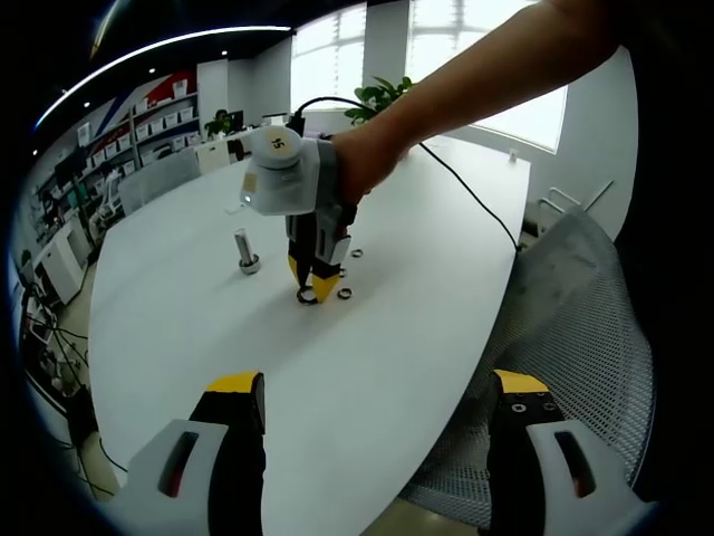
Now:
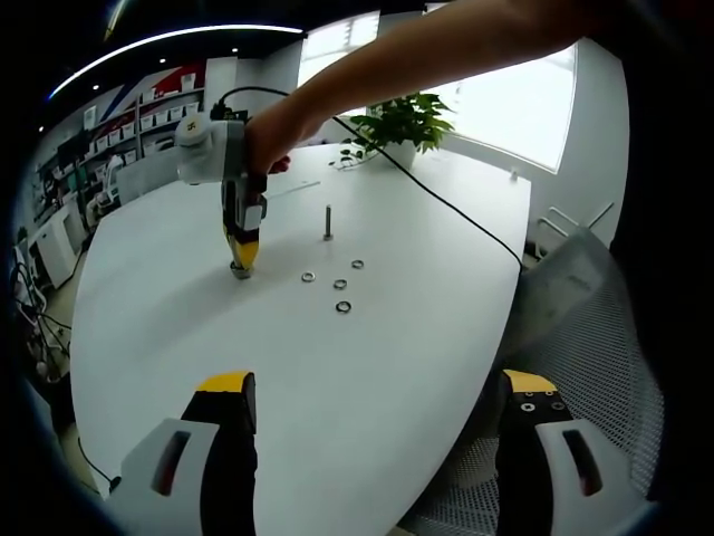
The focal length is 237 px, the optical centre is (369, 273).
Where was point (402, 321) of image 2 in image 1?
[402, 305]
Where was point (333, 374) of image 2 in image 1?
[339, 358]
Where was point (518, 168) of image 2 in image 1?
[516, 149]
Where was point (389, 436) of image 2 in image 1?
[393, 412]
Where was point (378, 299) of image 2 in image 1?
[379, 287]
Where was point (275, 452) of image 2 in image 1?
[289, 432]
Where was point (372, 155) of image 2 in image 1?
hidden
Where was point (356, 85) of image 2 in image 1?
moved
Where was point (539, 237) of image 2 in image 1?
[540, 217]
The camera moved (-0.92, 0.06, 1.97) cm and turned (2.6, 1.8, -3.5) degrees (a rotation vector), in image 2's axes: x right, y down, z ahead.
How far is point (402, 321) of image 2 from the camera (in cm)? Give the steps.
Match in image 1: (402, 305)
Lens distortion: small
Corrected for the turn = (402, 305) rotated by (-2.6, -1.8, 3.5) degrees = (392, 318)
Shift in x = 392 - 402 = -10 px
Pixels from centre = 392 - 369 = 23 px
Depth = (focal length × move right - pixels from centre × move ahead) / shift = (237 × (-0.92) - 23 × 1.97) / (-10) = (-218.04 - 45.31) / (-10) = -263.35 / (-10) = 26.3 cm
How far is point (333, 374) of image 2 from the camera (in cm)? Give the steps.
Match in image 1: (339, 358)
Lens distortion: too large to triangulate
Depth ≈ 20.5 cm
